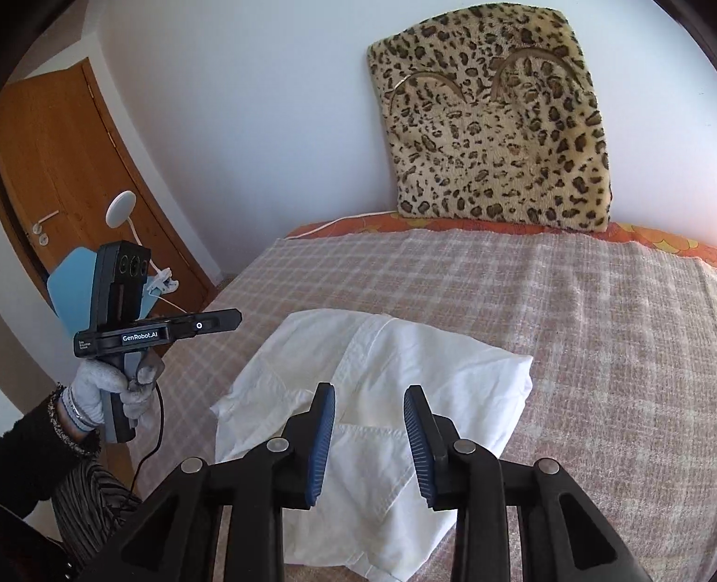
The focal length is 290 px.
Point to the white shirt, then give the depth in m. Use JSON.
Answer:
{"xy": [390, 365], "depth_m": 0.214}

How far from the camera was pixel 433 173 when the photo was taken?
1.436 feet

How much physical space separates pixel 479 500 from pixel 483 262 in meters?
0.312

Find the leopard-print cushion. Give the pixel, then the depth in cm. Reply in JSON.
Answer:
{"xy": [497, 113], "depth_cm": 32.6}

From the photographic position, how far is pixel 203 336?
1.541ft

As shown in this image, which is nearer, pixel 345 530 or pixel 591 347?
pixel 345 530

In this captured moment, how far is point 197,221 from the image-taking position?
4.549 ft

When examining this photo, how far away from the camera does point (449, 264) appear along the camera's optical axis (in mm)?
345

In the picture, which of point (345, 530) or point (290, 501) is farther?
point (345, 530)

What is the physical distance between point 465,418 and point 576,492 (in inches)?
5.34

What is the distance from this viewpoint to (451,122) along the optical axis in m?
0.380

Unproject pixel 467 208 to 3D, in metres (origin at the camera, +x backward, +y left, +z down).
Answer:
(-0.409, -0.166, -0.130)

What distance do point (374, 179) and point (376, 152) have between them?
6.8cm

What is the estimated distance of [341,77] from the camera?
46.6cm

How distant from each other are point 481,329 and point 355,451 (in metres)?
0.157

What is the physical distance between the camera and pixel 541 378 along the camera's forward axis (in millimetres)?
185

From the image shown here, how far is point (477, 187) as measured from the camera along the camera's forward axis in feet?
1.286

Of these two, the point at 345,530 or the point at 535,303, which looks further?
the point at 535,303

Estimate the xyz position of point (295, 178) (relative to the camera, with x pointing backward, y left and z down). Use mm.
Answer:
(-757, 177, -319)
